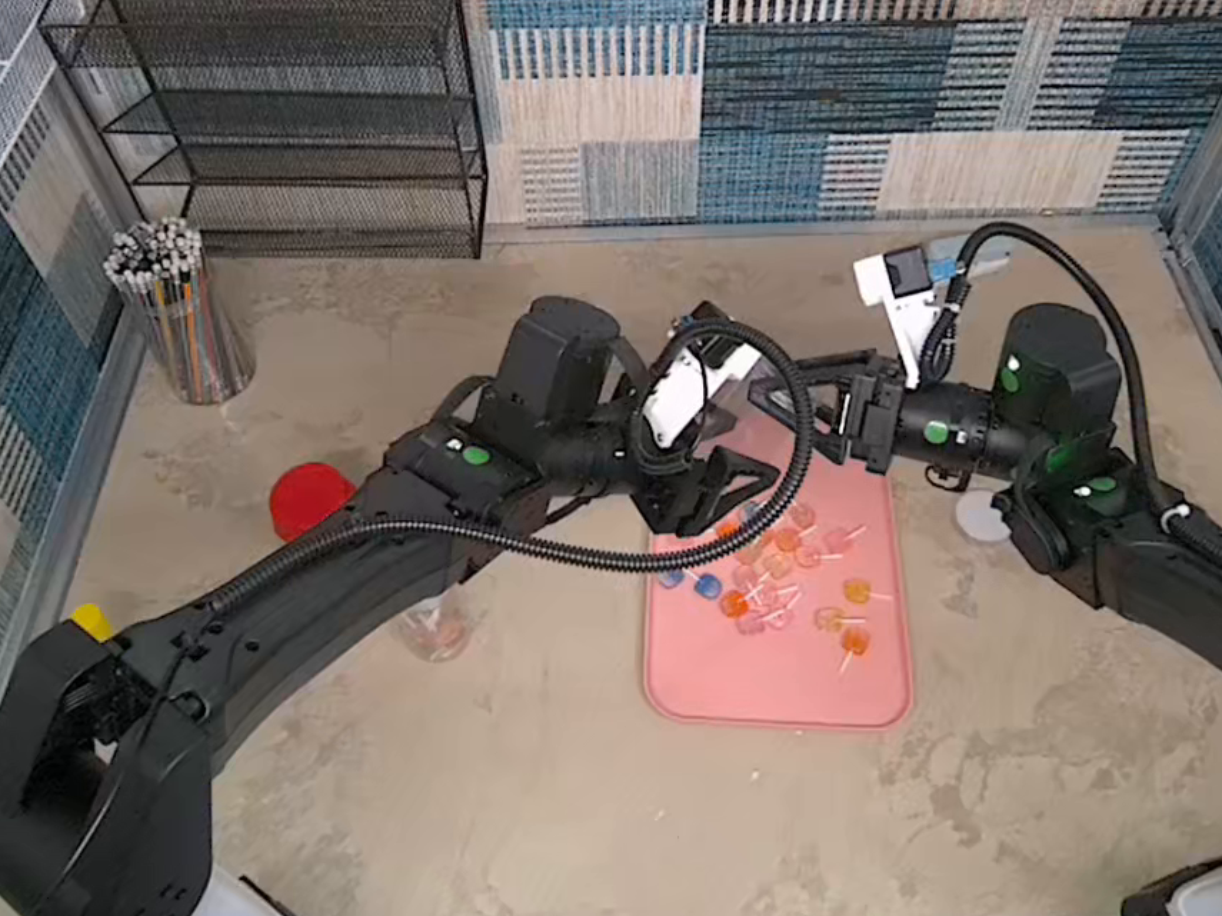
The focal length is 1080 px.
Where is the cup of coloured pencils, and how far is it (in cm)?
(165, 262), 95.9 cm
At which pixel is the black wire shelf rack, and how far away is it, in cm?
(276, 95), 112.5 cm
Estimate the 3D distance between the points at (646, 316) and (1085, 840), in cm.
61.8
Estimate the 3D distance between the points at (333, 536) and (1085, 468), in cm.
45.4
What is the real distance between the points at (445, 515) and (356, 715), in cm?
40.7
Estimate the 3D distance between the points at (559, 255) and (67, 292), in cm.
51.2
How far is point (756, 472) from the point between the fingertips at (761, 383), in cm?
6.7
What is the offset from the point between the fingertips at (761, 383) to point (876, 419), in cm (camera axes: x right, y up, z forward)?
6.5, -2.0, -7.3
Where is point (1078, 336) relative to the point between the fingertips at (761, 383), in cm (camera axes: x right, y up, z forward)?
17.7, 3.3, -11.7
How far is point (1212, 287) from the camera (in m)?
1.229
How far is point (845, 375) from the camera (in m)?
0.705
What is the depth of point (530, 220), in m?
1.256
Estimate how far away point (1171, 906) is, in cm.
65.3
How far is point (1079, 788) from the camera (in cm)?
85.2
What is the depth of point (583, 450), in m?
0.681
